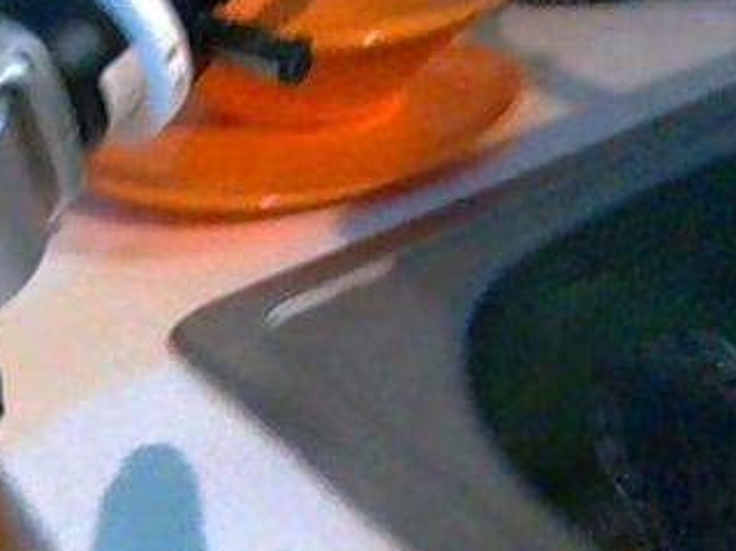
- From the camera, how far is the surface at [227, 343] in mm? Answer in a sentence.
- The surface at [227, 343] lies at roughly 293 millimeters from the camera.
- please estimate depth for the surface at [5, 130]
(in mm) Answer in a sentence.
- Relative to the camera, the surface at [5, 130] sits at a depth of 204 millimeters.
- does the surface at [614, 209] sit further than 200 millimeters away from the lens
Yes or no?
- Yes
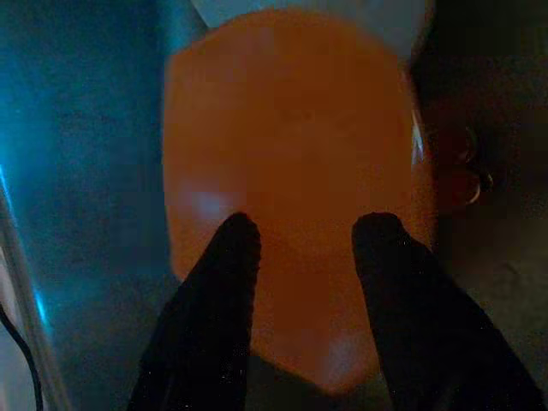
- From the camera, how far is the surface at [122, 225] in mm? Answer in a sentence.
- The surface at [122, 225] lies at roughly 302 millimeters from the camera.
- please estimate depth for the surface at [61, 51]
(in mm) Answer in a sentence.
- Relative to the camera, the surface at [61, 51] sits at a depth of 259 millimeters.
- does the surface at [22, 251] sit further than 100 millimeters away from the lens
Yes or no?
- Yes
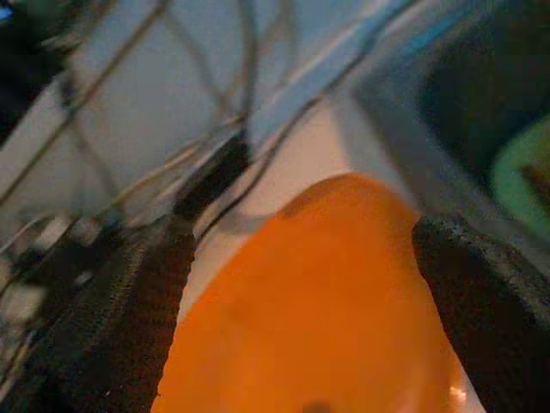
- From the camera, how far is the surface at [29, 303] in mm? Answer in a sentence.
- The surface at [29, 303] lies at roughly 472 millimeters from the camera.
- please estimate depth for the surface at [283, 104]
(in mm) Answer in a sentence.
- Relative to the camera, the surface at [283, 104] sits at a depth of 445 millimeters.
- does the surface at [103, 367] sit further than 100 millimeters away from the lens
Yes or no?
- No
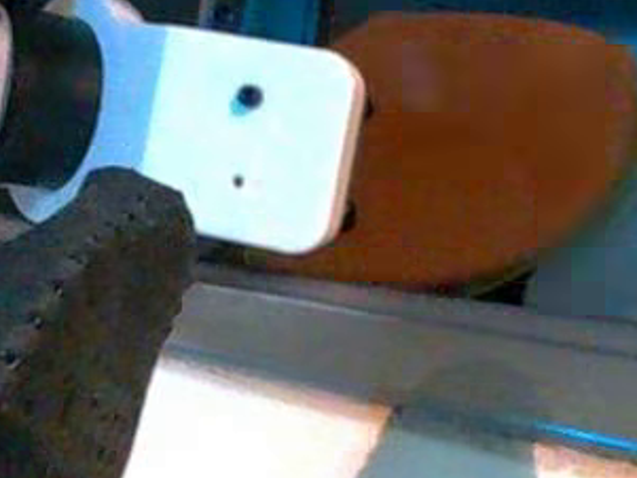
- From the camera, how far is the surface at [608, 60] in mm? Answer in a sentence.
- The surface at [608, 60] lies at roughly 378 millimeters from the camera.
- please estimate depth for the surface at [324, 311]
(in mm) Answer in a sentence.
- Relative to the camera, the surface at [324, 311] sits at a depth of 174 millimeters.
- does the surface at [356, 132] sit further than 400 millimeters away from the lens
Yes or no?
- No
